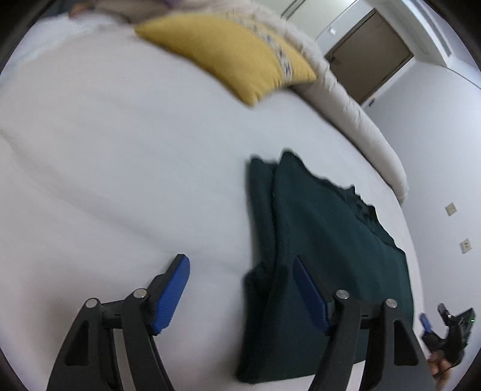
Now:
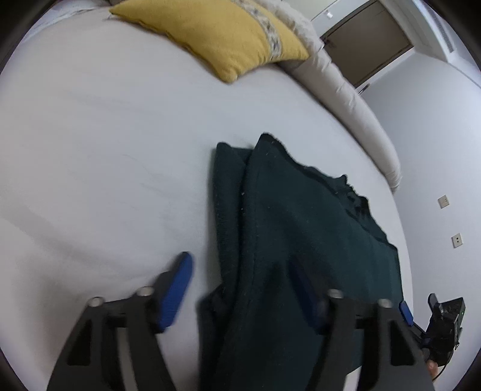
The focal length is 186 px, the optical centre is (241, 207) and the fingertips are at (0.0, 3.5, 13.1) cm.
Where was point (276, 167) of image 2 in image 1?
[296, 176]
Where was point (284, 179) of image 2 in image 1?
[304, 185]
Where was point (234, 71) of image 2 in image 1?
[255, 96]
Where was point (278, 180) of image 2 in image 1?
[299, 186]
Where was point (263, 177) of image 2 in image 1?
[288, 183]
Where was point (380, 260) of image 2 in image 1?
[389, 262]
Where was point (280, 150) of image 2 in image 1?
[299, 163]
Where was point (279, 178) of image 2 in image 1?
[300, 184]
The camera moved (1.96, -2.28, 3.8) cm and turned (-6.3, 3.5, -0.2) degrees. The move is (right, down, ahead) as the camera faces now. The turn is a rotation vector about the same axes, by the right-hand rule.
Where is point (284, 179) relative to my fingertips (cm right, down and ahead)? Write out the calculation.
Same point in image 1: (304, 185)
Lens distortion: too large to triangulate
Depth: about 17.4 cm
Right of the camera: about 4.2 cm
Down from the camera: about -2.7 cm
Offset = (right, down, depth) - fingertips = (4.2, -2.7, 17.4) - (0.0, 3.5, 13.1) = (4.2, -6.2, 4.3) cm
Between the fingers? no
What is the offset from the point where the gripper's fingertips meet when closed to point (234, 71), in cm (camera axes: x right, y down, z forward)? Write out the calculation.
Same point in image 1: (255, 96)
Lens distortion: too large to triangulate
Depth: about 22.1 cm
Right of the camera: about -1.0 cm
Down from the camera: about -20.3 cm
Offset = (right, down, depth) - fingertips = (-1.0, -20.3, 22.1) - (0.0, 3.5, 13.1) = (-1.0, -23.8, 9.0) cm
Between the fingers? no
